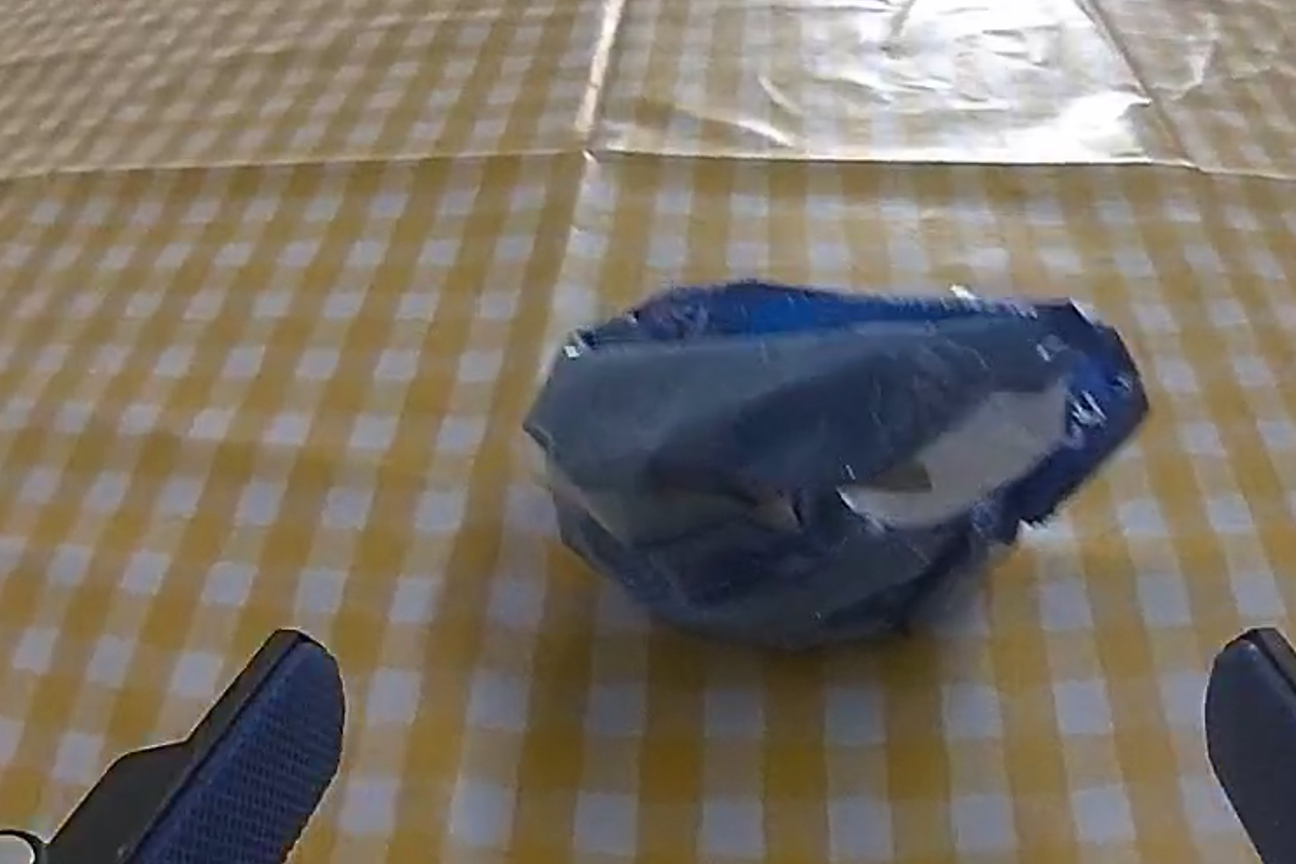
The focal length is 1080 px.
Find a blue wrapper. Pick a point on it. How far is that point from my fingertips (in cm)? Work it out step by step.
Where the fingertips would meet: pixel (772, 636), depth ≈ 13.1 cm
Blue wrapper: pixel (780, 466), depth ≈ 15.7 cm
Ahead = object depth - fingertip depth = 15.7 - 13.1 = 2.6 cm
Right of the fingertips ≈ 0.1 cm
Down from the fingertips ≈ -1.9 cm
Straight-line distance = sqrt(ahead^2 + right^2 + down^2) = sqrt(2.6^2 + 0.1^2 + (-1.9)^2) = 3.2 cm
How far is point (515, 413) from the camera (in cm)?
24.7
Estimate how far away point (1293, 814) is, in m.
0.09
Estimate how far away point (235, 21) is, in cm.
41.3
